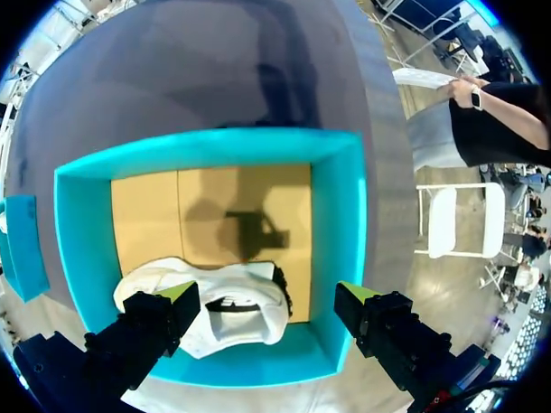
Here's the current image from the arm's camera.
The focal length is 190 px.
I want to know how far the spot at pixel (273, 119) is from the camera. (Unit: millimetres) That's 287 mm.
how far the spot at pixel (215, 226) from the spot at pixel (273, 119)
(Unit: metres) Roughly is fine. My estimate is 0.19 m.
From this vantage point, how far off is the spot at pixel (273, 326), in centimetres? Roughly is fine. About 18 cm from the camera.
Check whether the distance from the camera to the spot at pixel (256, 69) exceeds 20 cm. Yes.
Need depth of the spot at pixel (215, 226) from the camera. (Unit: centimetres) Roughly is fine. I'd estimate 28 cm.
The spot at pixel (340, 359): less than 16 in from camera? Yes.
